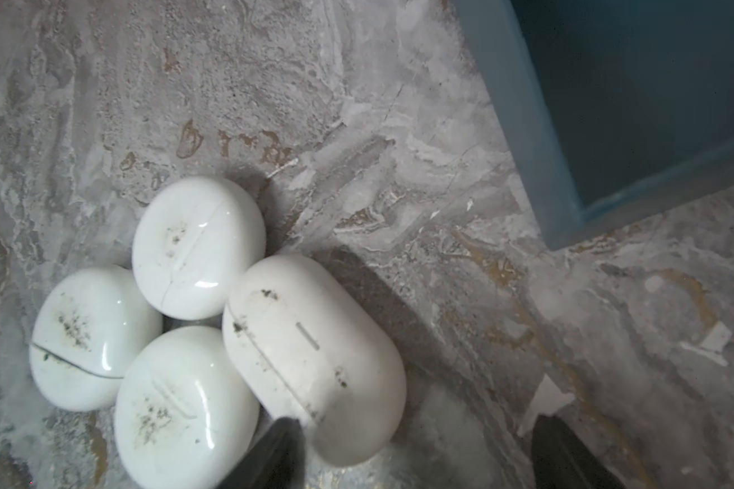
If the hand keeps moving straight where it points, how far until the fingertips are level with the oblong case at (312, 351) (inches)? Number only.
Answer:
0.7
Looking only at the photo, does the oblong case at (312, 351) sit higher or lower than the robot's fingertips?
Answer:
higher
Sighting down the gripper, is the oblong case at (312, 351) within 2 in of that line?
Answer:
yes
